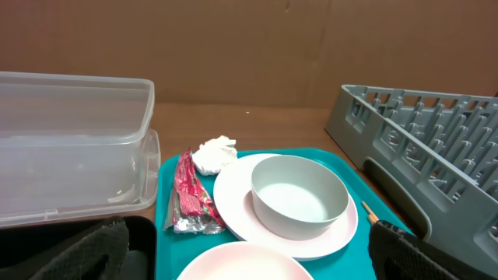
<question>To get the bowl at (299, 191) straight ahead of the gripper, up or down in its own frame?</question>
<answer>down</answer>
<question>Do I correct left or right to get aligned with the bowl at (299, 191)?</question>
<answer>right</answer>
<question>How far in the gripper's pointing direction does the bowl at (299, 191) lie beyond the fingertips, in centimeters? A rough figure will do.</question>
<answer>about 22 cm</answer>
